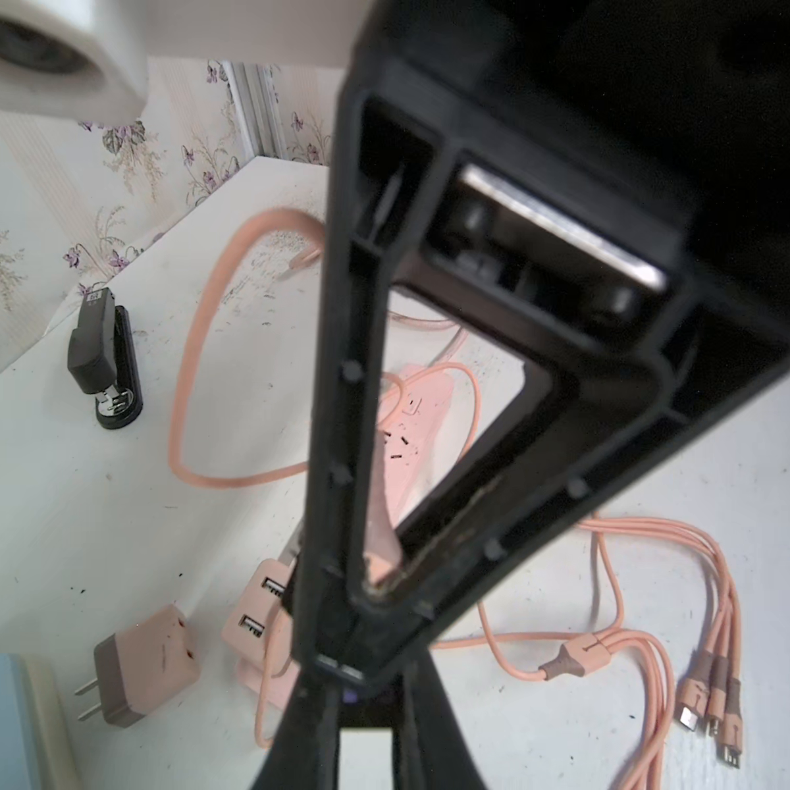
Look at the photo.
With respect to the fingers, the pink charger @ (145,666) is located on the left.
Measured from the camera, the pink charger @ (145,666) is 0.241 meters away.
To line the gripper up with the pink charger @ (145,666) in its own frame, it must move 0.147 meters down.
